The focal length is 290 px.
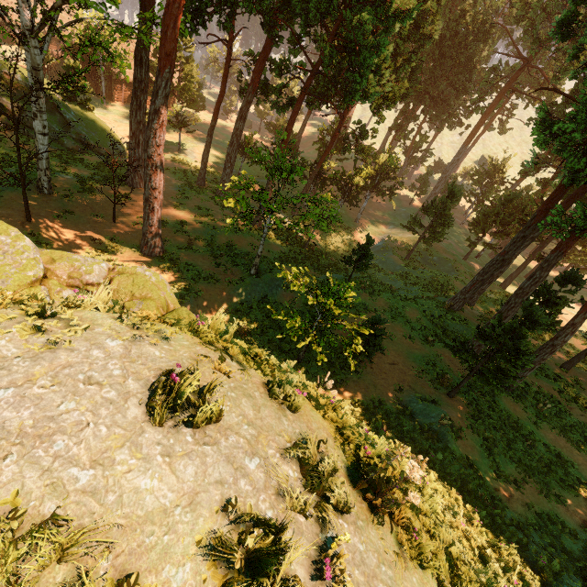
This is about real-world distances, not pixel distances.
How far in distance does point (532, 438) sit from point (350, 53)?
23498 millimetres

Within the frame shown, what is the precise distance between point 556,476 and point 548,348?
6044 mm

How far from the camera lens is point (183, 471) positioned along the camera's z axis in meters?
2.32

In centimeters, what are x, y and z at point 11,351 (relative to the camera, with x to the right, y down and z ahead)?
(-239, 49, 249)

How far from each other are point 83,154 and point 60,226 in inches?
507

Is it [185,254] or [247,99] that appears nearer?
[185,254]

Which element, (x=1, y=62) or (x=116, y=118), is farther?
(x=116, y=118)

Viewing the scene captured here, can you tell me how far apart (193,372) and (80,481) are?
118cm

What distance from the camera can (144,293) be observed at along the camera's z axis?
718 centimetres

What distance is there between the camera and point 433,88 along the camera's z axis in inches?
1694

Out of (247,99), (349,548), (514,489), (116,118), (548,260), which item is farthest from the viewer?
(116,118)

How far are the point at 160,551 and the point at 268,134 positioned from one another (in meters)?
72.6

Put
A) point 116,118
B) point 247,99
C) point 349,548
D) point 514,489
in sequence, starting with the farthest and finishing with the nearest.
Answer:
point 116,118, point 247,99, point 514,489, point 349,548

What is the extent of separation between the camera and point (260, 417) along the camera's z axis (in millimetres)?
3154

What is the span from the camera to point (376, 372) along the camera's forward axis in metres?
15.6

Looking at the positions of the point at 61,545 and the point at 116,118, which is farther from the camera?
the point at 116,118

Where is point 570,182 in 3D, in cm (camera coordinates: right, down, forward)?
(1459, -581, 1543)

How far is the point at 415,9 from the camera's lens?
1516cm

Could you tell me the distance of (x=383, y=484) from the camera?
3318mm

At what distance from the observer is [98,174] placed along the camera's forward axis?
22797 millimetres

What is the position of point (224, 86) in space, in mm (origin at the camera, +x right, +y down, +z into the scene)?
(-5666, -16924, 24016)

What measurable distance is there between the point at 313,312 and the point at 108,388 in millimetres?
15705

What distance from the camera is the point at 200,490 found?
7.47 ft
